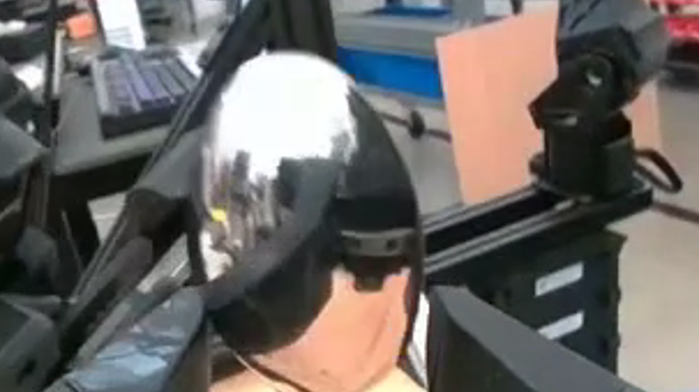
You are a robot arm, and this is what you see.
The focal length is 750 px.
[request] I need to know if the silver bowl at <301, 206> is closer than 5.8 centimetres to the camera.
[reply] no
[request] I need to know if the surface at <141, 132> is closer than 100 centimetres to the camera.
[reply] yes
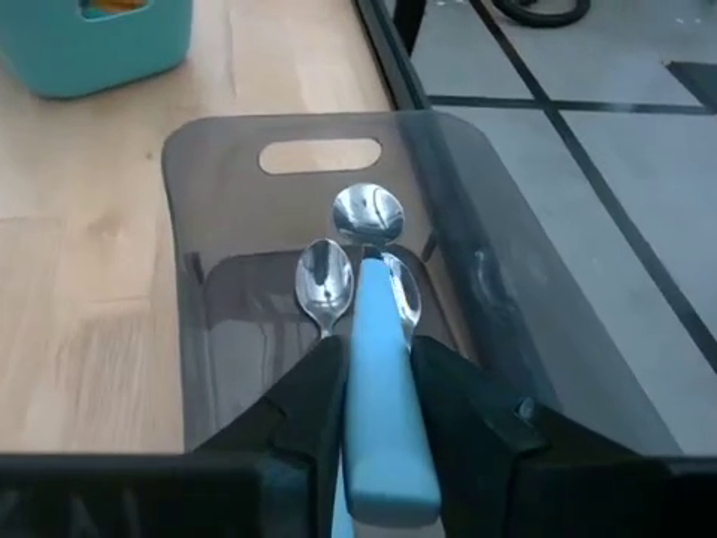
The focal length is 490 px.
[request] I need to know if the surface at <424, 221> is closer than 40 centimetres to the camera.
[reply] yes
[request] I need to know if the surface at <523, 365> is closer than 42 centimetres to the camera.
[reply] yes
